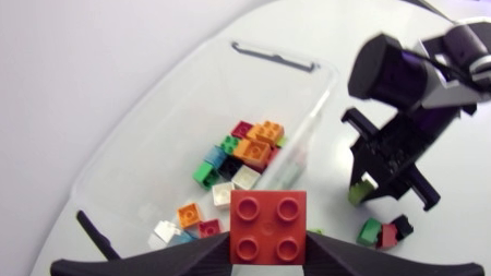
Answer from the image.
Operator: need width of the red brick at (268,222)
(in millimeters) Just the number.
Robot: 31
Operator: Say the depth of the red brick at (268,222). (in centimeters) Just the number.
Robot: 10.0
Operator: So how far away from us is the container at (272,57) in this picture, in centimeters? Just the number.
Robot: 28.1
